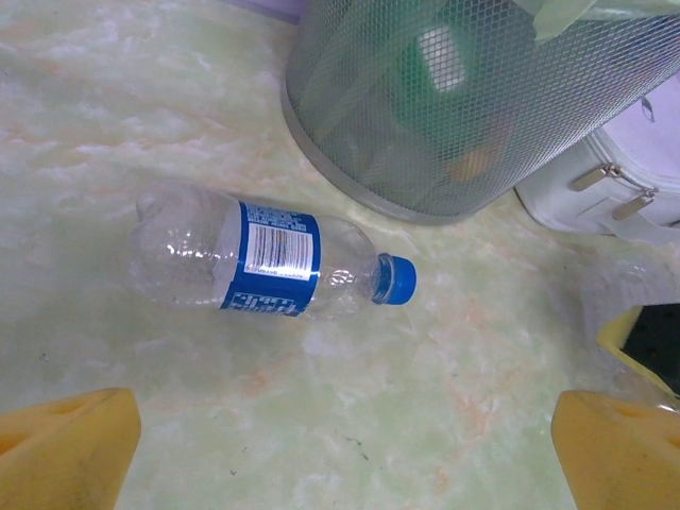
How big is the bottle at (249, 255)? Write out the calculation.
Real size: about 15.6 cm
Edges: (131, 235), (415, 283)
Apparent size = sqrt((415 - 131)^2 + (283 - 235)^2) = 288 px
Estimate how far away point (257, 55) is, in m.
0.35
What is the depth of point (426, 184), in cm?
28.5
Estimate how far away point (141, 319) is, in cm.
21.5
